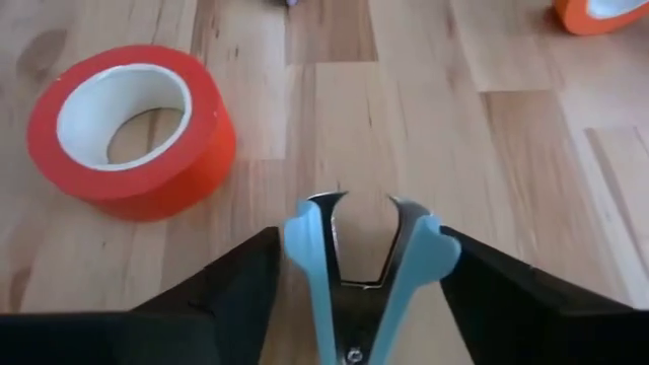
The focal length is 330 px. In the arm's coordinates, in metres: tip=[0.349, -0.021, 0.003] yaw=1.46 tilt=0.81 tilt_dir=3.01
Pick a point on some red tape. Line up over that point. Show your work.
Red tape: at (133, 126)
Spot straight below the gripper: (356, 252)
Offset right in the image ~ -0.094 m
Offset up in the image ~ 0.053 m
Image right, in the arm's axes = (cos(yaw), sin(yaw)) = (cos(1.46), sin(1.46)) = (0.111, 0.994)
Image up, in the arm's axes = (-sin(yaw), cos(yaw)) = (-0.994, 0.111)
Move = offset right * image right + offset up * image up = -0.094 * (0.111, 0.994) + 0.053 * (-0.994, 0.111) = (-0.063, -0.088) m
Target = tip + move = (0.349, -0.021) + (-0.063, -0.088) = (0.286, -0.109) m
Distance to move = sqrt((-0.063)**2 + (-0.088)**2) = 0.108 m
Lined up already (within 0.02 m)? 0.108 >= 0.02, so no
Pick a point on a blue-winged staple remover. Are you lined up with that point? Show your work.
Blue-winged staple remover: at (351, 312)
Spot straight below the gripper: (356, 252)
Offset right in the image ~ -0.005 m
Offset up in the image ~ -0.023 m
Image right, in the arm's axes = (cos(yaw), sin(yaw)) = (cos(1.46), sin(1.46)) = (0.111, 0.994)
Image up, in the arm's axes = (-sin(yaw), cos(yaw)) = (-0.994, 0.111)
Move = offset right * image right + offset up * image up = -0.005 * (0.111, 0.994) + (-0.023) * (-0.994, 0.111) = (0.022, -0.008) m
Target = tip + move = (0.349, -0.021) + (0.022, -0.008) = (0.371, -0.029) m
Distance to move = sqrt(0.022**2 + (-0.008)**2) = 0.023 m
Lined up (within 0.02 m)? 0.023 >= 0.02, so no
